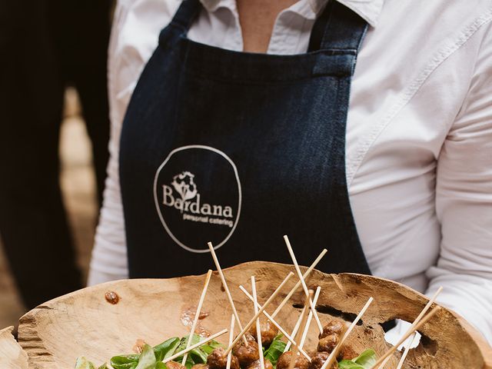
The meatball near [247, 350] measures 3.1 centimetres across.
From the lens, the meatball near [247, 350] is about 97.5 centimetres away.
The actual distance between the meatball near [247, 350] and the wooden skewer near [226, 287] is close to 6.4 centimetres.
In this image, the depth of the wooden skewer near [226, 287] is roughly 96.7 centimetres.
